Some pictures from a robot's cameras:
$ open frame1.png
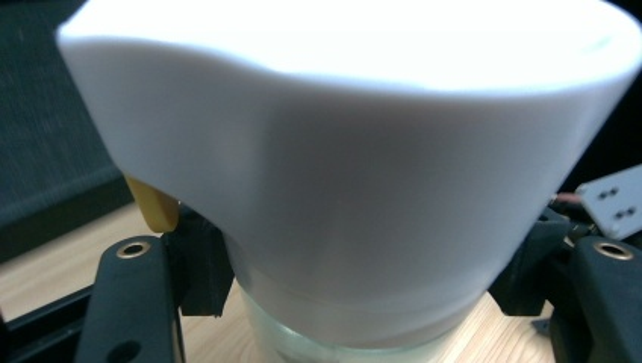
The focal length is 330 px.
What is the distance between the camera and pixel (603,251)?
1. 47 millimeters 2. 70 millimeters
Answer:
2. 70 millimeters
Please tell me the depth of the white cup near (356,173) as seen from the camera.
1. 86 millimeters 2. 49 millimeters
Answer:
2. 49 millimeters
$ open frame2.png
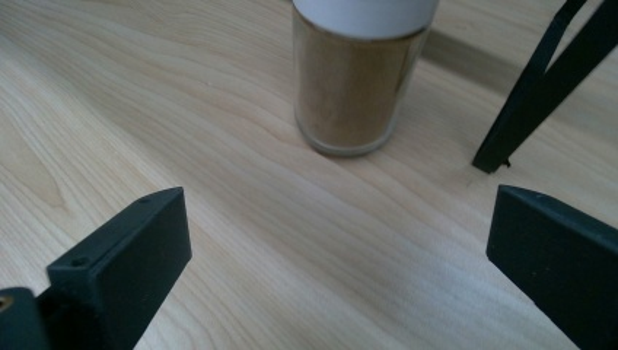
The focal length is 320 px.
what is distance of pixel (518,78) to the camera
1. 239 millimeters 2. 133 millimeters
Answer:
1. 239 millimeters
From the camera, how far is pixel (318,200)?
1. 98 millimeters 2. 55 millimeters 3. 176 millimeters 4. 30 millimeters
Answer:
3. 176 millimeters
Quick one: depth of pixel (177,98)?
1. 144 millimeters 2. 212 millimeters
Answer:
2. 212 millimeters
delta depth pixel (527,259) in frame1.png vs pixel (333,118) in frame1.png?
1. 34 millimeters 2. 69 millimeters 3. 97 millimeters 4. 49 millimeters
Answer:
1. 34 millimeters
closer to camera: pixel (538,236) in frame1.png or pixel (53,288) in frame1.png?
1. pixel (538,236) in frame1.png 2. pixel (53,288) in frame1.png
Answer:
1. pixel (538,236) in frame1.png
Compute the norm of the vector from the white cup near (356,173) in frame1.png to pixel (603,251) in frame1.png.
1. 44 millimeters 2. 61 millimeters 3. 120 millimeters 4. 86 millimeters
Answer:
2. 61 millimeters
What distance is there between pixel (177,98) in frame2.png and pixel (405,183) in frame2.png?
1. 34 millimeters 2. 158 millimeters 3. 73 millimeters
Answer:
2. 158 millimeters
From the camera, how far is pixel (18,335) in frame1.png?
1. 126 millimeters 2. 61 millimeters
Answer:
2. 61 millimeters
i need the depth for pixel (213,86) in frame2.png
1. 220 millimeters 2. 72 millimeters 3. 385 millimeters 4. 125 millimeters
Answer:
1. 220 millimeters
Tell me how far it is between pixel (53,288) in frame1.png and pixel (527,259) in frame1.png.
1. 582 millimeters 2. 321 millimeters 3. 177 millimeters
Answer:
2. 321 millimeters
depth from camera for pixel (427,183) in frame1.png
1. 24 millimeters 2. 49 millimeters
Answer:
2. 49 millimeters
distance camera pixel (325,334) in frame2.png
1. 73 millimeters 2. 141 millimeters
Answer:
2. 141 millimeters
